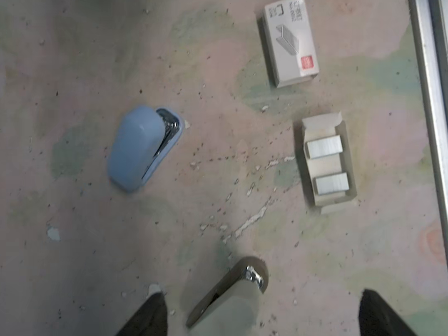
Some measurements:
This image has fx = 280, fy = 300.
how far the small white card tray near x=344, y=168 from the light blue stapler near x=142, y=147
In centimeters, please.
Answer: 14.5 centimeters
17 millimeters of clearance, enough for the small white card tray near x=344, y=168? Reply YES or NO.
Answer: NO
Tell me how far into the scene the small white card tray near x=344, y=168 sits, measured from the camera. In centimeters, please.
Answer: Depth: 21.3 centimeters.
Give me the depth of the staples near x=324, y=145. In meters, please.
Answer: It's about 0.211 meters away.
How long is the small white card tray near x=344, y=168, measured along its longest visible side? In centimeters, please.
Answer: My estimate is 6.2 centimeters.
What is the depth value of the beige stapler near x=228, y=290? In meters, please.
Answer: The camera is 0.197 meters from the beige stapler near x=228, y=290.
